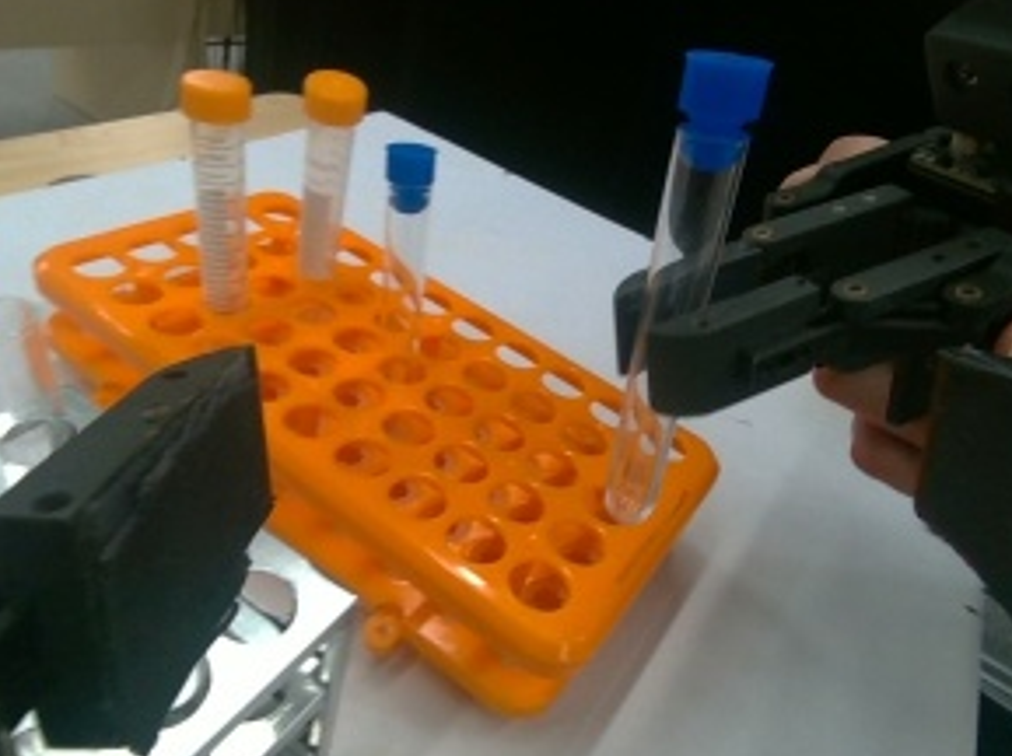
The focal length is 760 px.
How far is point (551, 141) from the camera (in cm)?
123.8
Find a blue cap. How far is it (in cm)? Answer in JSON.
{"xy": [723, 89], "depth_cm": 14.2}
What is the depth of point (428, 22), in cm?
130.7
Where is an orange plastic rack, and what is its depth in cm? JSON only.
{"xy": [439, 446], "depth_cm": 25.0}
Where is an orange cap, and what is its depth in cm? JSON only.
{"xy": [337, 96], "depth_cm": 25.9}
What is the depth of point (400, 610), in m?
0.228
